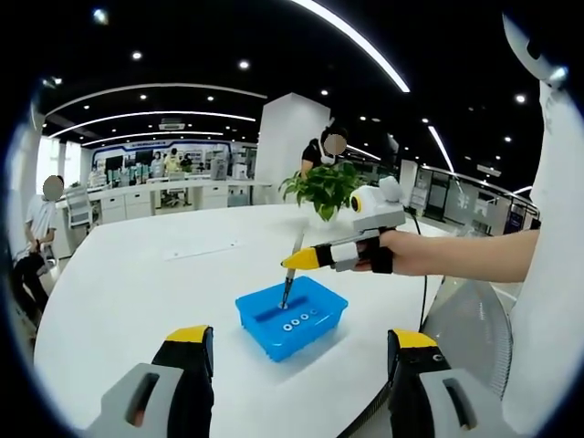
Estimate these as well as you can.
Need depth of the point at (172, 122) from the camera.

385.6 cm, roughly.

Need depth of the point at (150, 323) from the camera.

24.6 cm, roughly.

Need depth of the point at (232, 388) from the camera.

18.8 cm, roughly.

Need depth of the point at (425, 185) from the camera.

503.4 cm, roughly.

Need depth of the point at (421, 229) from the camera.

126.3 cm, roughly.

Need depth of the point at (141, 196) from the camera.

179.5 cm, roughly.

